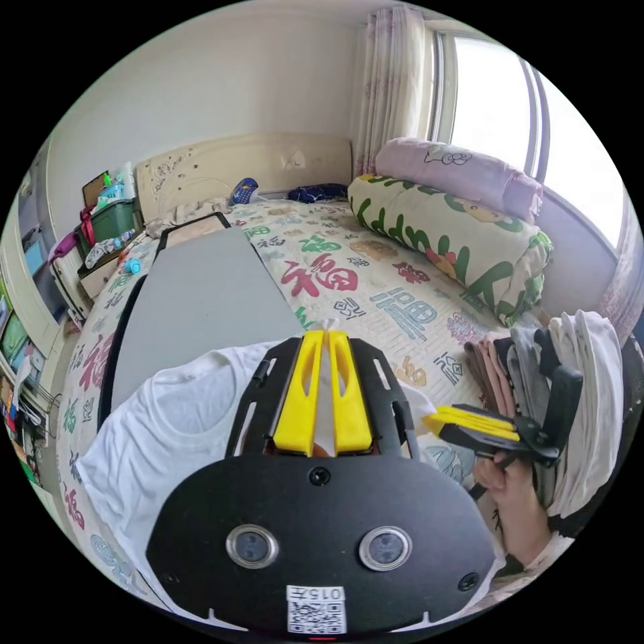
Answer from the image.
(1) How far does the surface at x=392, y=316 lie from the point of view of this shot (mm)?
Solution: 637 mm.
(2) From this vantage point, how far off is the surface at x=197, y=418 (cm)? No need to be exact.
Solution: 36 cm.
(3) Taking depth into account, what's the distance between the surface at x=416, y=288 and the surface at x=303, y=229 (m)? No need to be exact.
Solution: 0.87 m.
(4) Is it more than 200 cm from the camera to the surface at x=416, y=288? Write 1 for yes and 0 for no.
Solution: 0
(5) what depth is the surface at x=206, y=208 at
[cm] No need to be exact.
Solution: 155 cm.
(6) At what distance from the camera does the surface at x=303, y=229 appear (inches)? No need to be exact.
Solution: 47 in.
